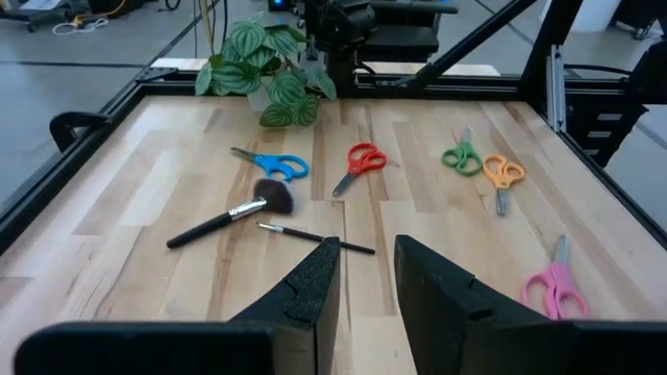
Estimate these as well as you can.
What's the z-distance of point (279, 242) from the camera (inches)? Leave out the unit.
14.7
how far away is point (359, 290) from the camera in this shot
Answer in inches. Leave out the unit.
12.9
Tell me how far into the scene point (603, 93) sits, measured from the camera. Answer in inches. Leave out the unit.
25.2
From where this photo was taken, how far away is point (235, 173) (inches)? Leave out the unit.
18.1
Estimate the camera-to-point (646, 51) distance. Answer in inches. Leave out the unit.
24.9
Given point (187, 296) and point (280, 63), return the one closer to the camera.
point (187, 296)
